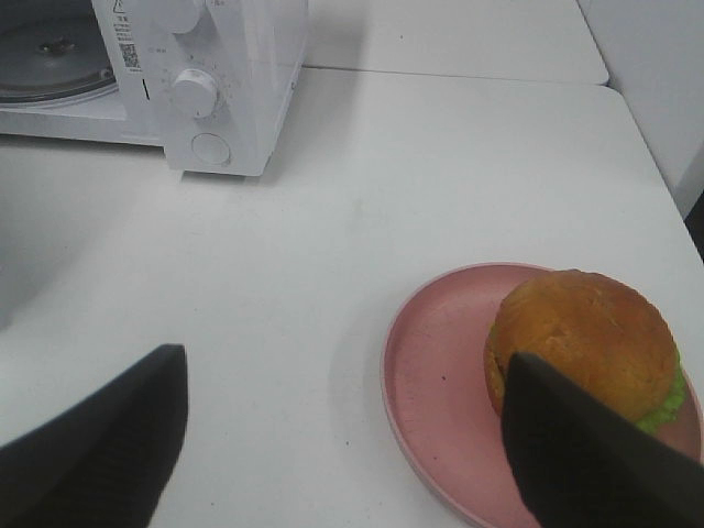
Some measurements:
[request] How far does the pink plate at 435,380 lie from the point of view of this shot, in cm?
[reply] Maybe 39.0 cm.
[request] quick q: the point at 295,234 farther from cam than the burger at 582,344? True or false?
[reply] true
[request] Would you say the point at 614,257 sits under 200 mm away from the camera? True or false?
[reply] false
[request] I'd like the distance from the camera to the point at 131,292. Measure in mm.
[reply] Its depth is about 450 mm.
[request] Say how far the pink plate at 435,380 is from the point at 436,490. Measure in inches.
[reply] About 3.3 in apart.
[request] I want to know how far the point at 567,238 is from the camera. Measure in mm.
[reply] The depth is 498 mm.
